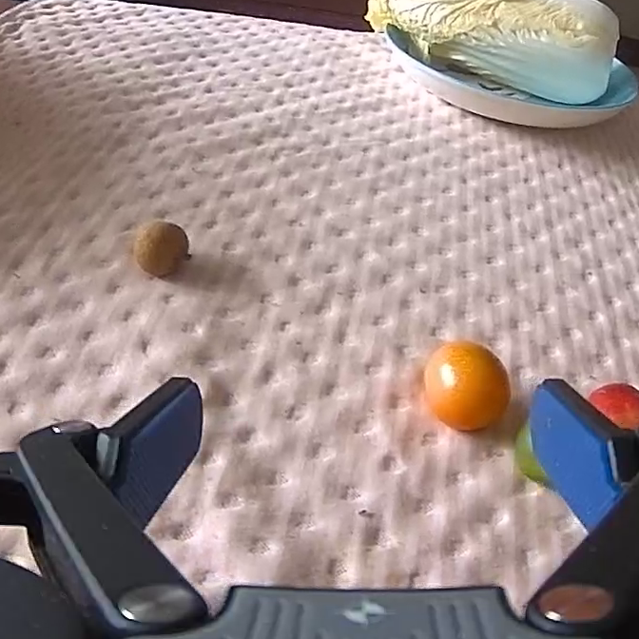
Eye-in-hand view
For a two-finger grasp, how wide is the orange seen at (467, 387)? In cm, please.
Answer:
3.2 cm
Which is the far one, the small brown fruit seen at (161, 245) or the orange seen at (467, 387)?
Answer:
The small brown fruit
